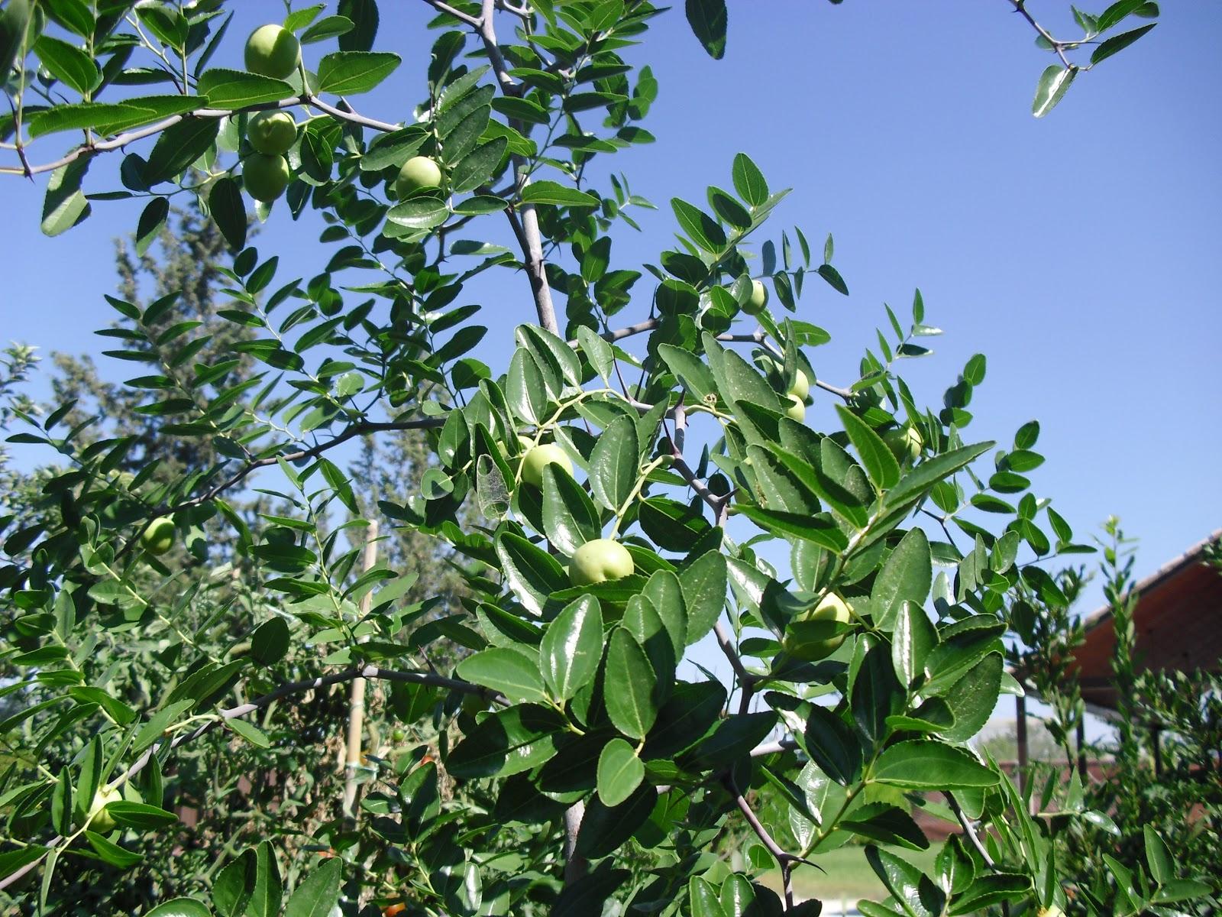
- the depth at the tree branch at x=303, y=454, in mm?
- 911 millimeters.
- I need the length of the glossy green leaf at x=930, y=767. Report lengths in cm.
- 6 centimeters.
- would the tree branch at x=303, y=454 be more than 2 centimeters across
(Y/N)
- N.
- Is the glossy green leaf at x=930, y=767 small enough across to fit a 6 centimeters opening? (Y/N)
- Y.
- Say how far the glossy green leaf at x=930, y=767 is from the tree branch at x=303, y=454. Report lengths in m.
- 0.54 meters.
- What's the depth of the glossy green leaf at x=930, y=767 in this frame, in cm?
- 60 centimeters.
